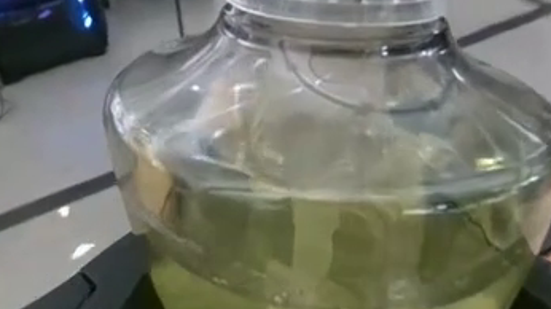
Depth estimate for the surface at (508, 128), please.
2.6 inches

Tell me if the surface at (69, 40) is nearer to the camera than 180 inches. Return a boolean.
True

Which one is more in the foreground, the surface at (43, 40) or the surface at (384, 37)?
The surface at (384, 37)

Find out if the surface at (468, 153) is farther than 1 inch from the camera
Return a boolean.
True

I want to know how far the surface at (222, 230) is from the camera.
2.4 inches

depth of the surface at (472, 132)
2.5 inches

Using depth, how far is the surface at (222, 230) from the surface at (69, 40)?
87.0 inches

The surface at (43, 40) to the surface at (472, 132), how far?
86.4 inches

